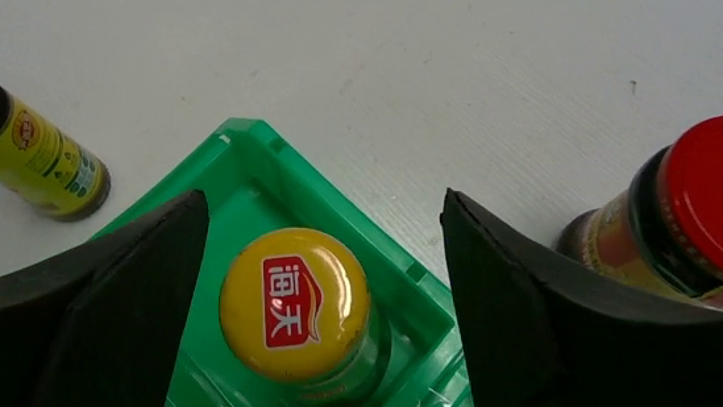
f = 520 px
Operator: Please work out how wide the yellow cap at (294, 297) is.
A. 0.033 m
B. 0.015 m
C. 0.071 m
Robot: A
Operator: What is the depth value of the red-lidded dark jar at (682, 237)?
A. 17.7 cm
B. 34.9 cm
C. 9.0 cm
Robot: A
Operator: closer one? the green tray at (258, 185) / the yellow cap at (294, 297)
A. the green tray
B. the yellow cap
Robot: B
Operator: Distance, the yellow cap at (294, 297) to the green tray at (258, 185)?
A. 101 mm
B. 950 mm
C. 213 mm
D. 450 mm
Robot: C
